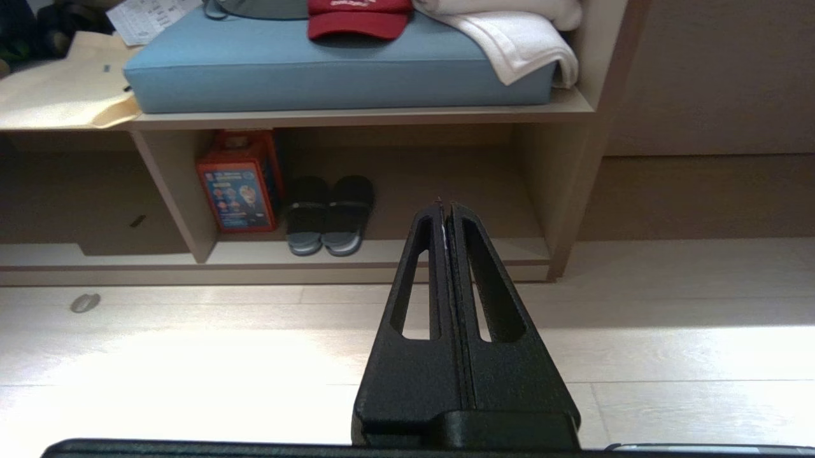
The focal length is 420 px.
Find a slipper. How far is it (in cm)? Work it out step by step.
Position in the image: (352, 193)
Edge pixels: (328, 211), (367, 220)
Size in the image = √((367 − 328)² + (220 − 211)²) = 40 px
Physical size ≈ 9.9 cm
Distance = focal length × physical size ÷ size in the image = 420 × 9.9 ÷ 40 = 104.0 cm
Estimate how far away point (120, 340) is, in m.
0.874
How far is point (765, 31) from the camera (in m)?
1.091
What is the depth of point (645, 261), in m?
1.012
